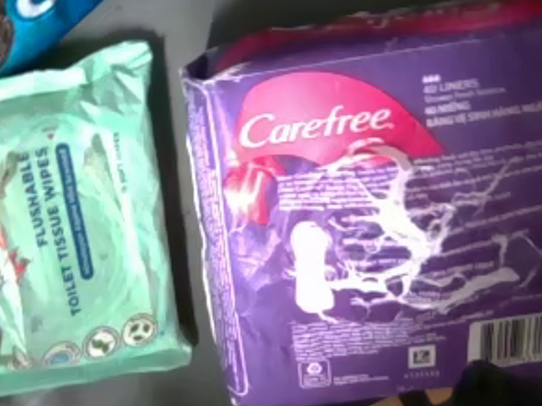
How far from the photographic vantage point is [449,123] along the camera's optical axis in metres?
0.176

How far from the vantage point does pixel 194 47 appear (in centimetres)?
21.3

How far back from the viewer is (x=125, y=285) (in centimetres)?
21.7

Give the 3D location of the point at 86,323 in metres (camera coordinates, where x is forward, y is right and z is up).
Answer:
(0.212, -0.066, -0.044)

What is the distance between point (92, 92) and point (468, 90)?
0.113 metres

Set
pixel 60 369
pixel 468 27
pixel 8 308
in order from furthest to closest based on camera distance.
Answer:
pixel 60 369 > pixel 8 308 > pixel 468 27

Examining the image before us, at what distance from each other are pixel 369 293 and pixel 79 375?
4.43 inches

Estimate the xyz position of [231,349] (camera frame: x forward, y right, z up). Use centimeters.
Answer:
(20.3, -1.4, -4.8)

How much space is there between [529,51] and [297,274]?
0.088 meters

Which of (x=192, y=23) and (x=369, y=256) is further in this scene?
(x=192, y=23)

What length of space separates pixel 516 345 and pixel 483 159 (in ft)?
0.216

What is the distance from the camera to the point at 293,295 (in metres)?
0.189

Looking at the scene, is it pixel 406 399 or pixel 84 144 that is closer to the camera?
pixel 84 144

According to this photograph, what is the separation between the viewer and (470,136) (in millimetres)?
178

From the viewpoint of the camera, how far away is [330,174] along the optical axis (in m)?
0.176

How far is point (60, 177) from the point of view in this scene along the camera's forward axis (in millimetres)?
194

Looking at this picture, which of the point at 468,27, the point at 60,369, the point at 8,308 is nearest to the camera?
the point at 468,27

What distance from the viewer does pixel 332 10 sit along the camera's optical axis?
0.710ft

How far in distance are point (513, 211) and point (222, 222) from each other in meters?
0.083

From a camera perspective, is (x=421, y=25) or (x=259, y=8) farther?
(x=259, y=8)

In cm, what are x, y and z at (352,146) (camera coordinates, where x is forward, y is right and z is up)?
(17.4, 2.2, 1.6)

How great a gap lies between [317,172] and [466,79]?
0.046 meters

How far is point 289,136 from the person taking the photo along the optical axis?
0.172 m
